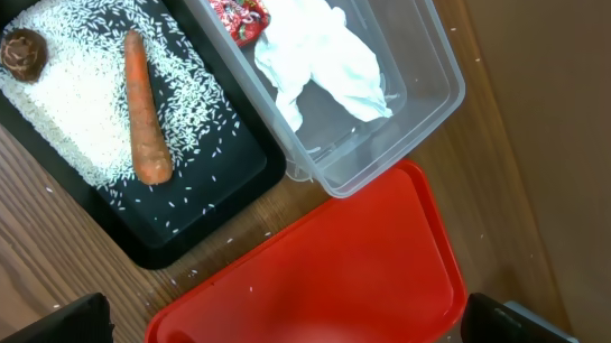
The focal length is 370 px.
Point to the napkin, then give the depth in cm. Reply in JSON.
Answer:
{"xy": [321, 54], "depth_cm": 38.5}

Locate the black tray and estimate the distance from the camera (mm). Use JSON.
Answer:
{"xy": [210, 223], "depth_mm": 400}

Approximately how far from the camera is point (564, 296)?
672 millimetres

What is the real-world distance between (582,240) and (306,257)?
42.9cm

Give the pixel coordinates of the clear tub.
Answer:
(422, 114)

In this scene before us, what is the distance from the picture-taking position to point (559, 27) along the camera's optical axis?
1.350 ft

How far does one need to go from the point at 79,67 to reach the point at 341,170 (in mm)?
274

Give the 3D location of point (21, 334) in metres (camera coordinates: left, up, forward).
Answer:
(0.055, -0.031, 0.066)

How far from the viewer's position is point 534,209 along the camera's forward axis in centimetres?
60.5

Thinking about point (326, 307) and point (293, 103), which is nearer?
point (293, 103)

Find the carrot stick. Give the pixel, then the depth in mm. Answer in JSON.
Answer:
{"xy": [146, 109], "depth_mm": 338}

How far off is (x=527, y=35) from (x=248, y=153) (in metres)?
0.36

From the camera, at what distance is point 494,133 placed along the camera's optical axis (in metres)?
0.55

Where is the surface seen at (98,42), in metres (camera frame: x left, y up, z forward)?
(0.195, 0.122, 0.335)

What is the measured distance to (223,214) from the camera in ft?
1.32

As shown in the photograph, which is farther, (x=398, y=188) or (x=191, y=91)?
(x=398, y=188)

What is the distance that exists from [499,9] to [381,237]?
32.0cm

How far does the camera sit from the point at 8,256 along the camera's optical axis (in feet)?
1.10

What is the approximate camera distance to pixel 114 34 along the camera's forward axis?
0.34 metres

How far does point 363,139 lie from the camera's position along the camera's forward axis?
0.45 m

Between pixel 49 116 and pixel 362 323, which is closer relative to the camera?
pixel 49 116
